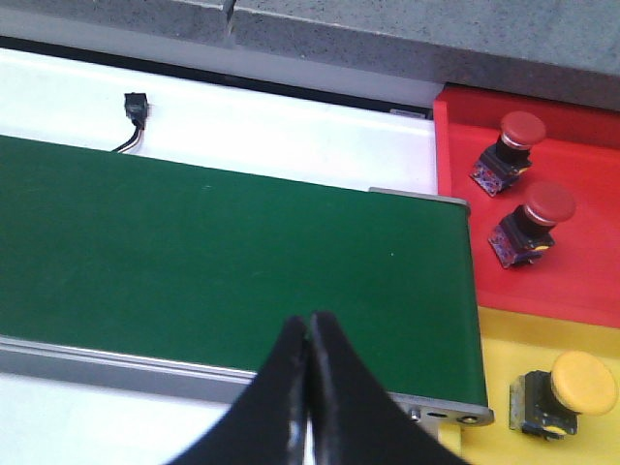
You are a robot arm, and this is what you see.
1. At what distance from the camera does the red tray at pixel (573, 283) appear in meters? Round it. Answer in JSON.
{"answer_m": 0.41}
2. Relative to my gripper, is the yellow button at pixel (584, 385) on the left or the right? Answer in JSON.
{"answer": "right"}
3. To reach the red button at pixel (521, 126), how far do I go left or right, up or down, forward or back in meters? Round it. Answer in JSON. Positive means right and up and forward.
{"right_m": 0.18, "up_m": 0.00, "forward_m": 0.31}
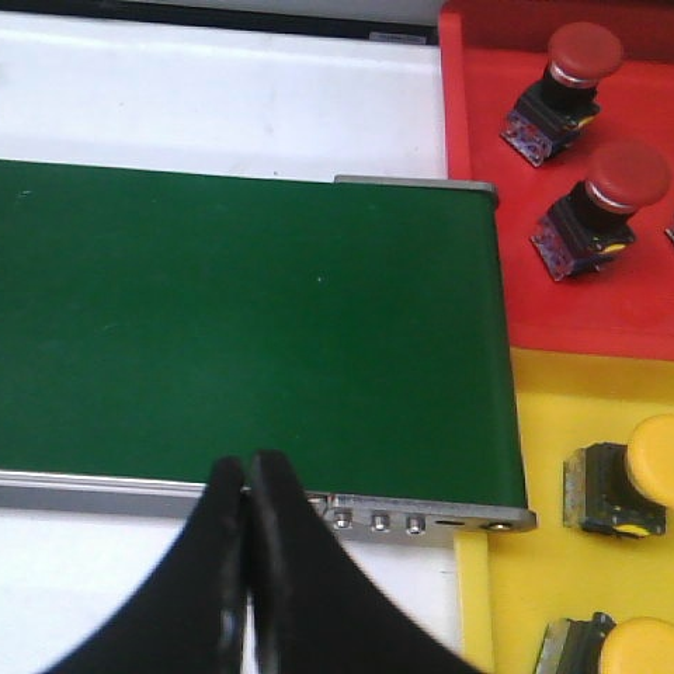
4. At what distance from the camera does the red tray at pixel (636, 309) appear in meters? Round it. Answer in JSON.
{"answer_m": 0.38}
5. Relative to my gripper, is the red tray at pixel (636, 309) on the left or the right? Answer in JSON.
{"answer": "right"}
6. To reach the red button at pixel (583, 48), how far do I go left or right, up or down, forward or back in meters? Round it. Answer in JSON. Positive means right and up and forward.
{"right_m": 0.17, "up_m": 0.08, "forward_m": 0.29}
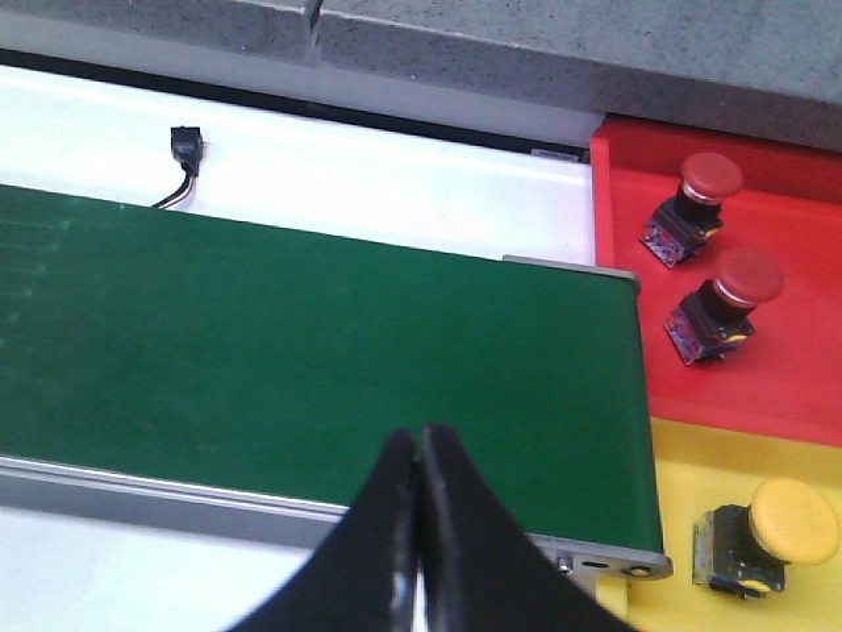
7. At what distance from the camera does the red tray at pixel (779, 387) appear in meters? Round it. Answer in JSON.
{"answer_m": 0.41}
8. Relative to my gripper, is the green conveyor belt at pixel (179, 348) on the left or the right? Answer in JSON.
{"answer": "left"}
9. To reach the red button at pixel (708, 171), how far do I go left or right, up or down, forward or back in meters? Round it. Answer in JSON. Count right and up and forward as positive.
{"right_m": 0.18, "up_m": 0.00, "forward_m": 0.31}
